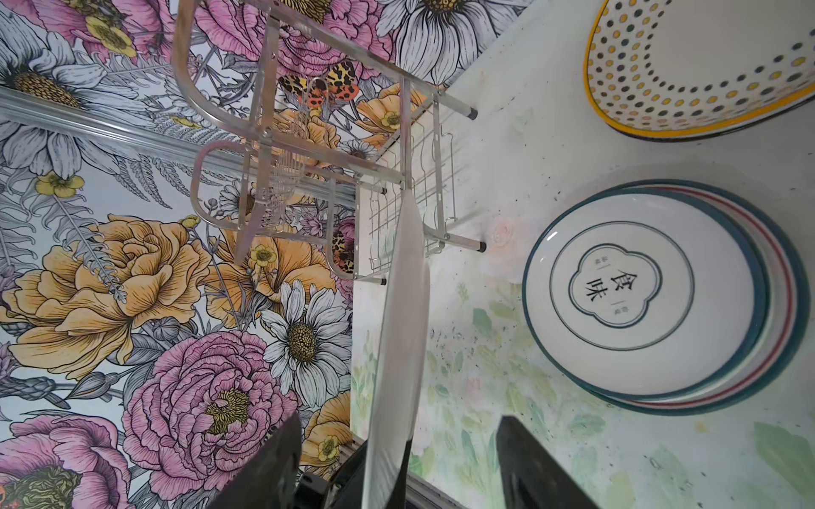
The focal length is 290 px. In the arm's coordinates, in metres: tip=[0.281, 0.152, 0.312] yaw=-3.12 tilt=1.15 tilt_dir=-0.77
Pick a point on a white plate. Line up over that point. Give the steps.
White plate: at (663, 347)
Spot straight below the gripper: (670, 376)
Offset right in the image ≈ -0.003 m
Offset up in the image ≈ 0.023 m
Image right, in the arm's axes = (cos(yaw), sin(yaw)) = (cos(-3.12), sin(-3.12)) = (-1.000, -0.022)
Image up, in the arm's axes = (-sin(yaw), cos(yaw)) = (0.022, -1.000)
Move = offset right * image right + offset up * image up = -0.003 * (-1.000, -0.022) + 0.023 * (0.022, -1.000) = (0.004, -0.023) m
Target = tip + move = (0.281, 0.152) + (0.004, -0.023) = (0.285, 0.129) m
Distance to move = sqrt(0.004^2 + (-0.023)^2) = 0.023 m
Lined up already (within 0.02 m)? 0.023 >= 0.02, so no
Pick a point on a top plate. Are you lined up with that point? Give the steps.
Top plate: at (694, 68)
Spot straight below the gripper: (670, 376)
Offset right in the image ≈ 0.058 m
Offset up in the image ≈ 0.244 m
Image right, in the arm's axes = (cos(yaw), sin(yaw)) = (cos(-3.12), sin(-3.12)) = (-1.000, -0.022)
Image up, in the arm's axes = (-sin(yaw), cos(yaw)) = (0.022, -1.000)
Move = offset right * image right + offset up * image up = 0.058 * (-1.000, -0.022) + 0.244 * (0.022, -1.000) = (-0.053, -0.245) m
Target = tip + move = (0.281, 0.152) + (-0.053, -0.245) = (0.228, -0.093) m
Distance to move = sqrt((-0.053)^2 + (-0.245)^2) = 0.251 m
Lined up (within 0.02 m)? 0.251 >= 0.02, so no
